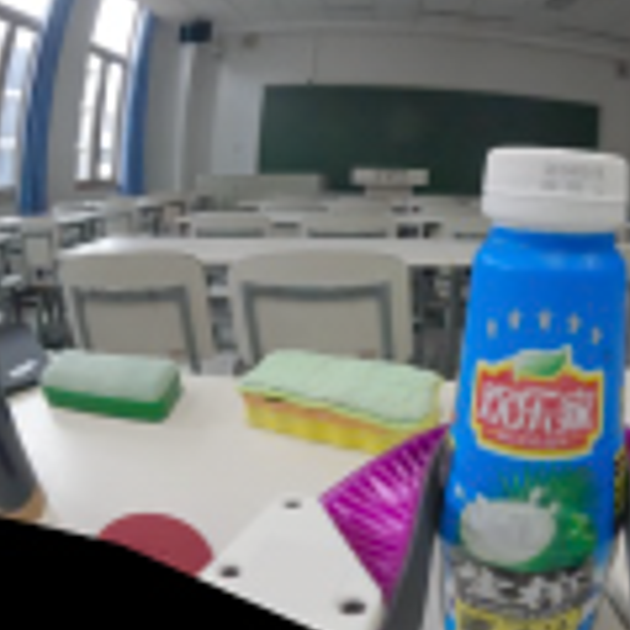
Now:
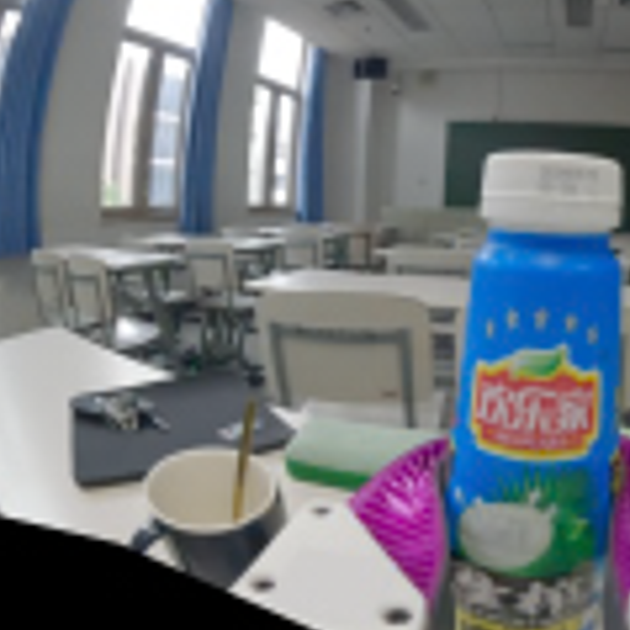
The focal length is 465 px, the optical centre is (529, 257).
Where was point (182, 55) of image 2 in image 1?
[32, 27]
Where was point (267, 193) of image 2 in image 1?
[94, 166]
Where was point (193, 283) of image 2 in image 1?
[27, 264]
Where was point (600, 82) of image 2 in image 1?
[417, 44]
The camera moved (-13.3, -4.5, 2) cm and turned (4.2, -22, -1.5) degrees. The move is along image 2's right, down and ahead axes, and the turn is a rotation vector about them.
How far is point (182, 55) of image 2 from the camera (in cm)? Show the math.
Match in image 1: (32, 27)
Lens distortion: too large to triangulate
Estimated depth ≈ 283.1 cm
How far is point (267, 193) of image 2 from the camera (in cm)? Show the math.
Match in image 1: (94, 166)
Lens distortion: too large to triangulate
Estimated depth ≈ 452.1 cm
